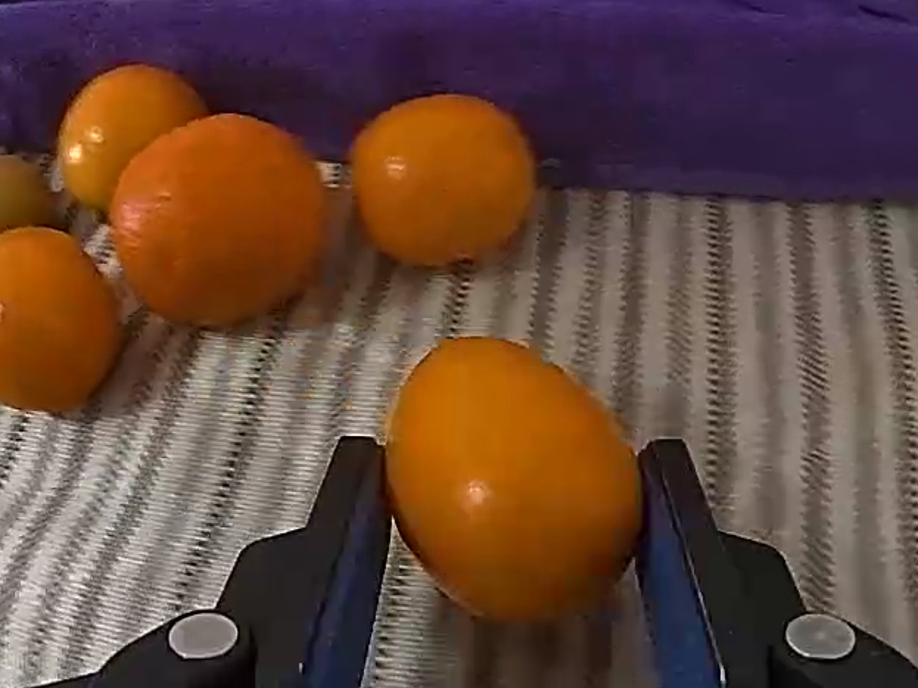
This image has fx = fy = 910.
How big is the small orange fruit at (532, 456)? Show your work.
True size: about 3.0 cm
Endpoints: (419, 562), (598, 397)
Apparent size = sqrt((598 - 419)^2 + (562 - 397)^2) = 243 px
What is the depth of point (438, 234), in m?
0.156
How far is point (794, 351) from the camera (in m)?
0.151
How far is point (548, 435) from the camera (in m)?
0.107
